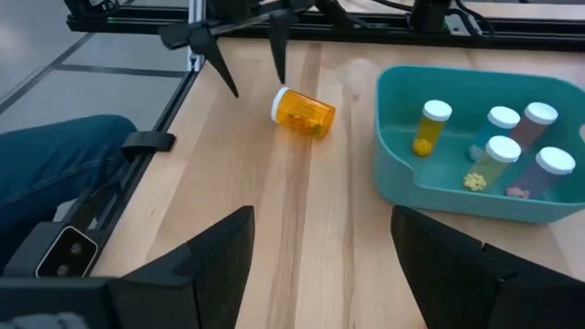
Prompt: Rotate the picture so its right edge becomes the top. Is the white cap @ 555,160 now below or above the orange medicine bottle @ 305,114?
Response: above

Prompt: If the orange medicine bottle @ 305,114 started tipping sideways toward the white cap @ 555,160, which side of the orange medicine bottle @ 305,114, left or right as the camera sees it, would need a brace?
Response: right

